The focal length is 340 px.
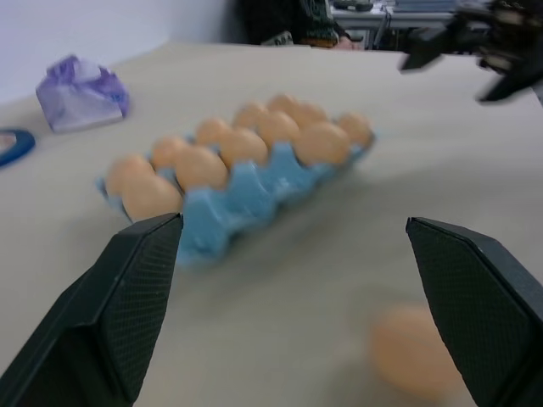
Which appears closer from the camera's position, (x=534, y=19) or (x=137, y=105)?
(x=534, y=19)

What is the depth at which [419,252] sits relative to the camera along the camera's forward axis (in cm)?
9.7

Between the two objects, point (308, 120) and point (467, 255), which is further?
point (308, 120)

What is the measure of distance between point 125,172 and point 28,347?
0.219 m

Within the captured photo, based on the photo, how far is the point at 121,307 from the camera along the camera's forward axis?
0.208ft

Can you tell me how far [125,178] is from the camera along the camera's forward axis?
253 millimetres

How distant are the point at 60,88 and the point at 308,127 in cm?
34.7

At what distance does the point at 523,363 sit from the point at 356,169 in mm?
262

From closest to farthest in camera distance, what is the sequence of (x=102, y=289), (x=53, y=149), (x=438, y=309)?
(x=102, y=289) < (x=438, y=309) < (x=53, y=149)

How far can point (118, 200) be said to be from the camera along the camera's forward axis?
0.256 m

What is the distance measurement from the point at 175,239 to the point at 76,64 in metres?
0.454

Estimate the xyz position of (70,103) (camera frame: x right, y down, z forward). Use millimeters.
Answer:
(-266, -135, 442)

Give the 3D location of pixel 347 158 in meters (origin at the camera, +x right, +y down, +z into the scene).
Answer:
(0.065, -0.039, 0.282)

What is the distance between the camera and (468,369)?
72mm

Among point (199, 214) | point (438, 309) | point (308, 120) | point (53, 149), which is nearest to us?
point (438, 309)

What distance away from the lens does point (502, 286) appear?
0.208 feet

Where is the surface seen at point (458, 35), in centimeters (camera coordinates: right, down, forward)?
(16.0, -14.5, 28.1)

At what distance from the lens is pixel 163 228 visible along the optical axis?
0.288 feet

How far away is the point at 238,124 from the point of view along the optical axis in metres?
0.304

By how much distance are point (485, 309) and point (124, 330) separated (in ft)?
0.236

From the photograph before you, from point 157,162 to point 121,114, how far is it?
265 millimetres

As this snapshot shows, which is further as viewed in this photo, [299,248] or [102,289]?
[299,248]

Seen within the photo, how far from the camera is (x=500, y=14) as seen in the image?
261mm
